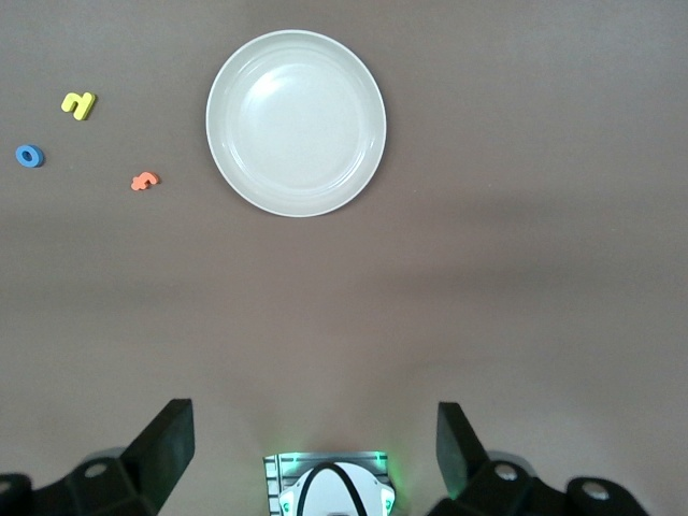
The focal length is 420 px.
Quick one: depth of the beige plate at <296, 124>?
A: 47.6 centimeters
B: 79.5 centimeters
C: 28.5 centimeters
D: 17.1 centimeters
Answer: A
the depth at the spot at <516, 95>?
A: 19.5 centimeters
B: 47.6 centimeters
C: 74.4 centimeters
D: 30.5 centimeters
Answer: B
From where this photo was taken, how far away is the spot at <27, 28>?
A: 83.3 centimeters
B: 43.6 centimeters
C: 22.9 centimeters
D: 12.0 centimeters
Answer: B
